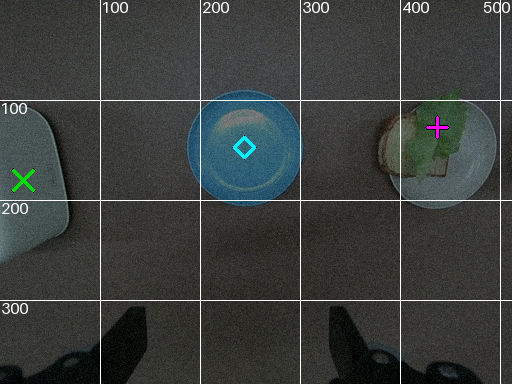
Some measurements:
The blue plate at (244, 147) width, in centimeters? 20.0 cm
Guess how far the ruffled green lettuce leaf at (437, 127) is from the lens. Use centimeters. 49.4 cm
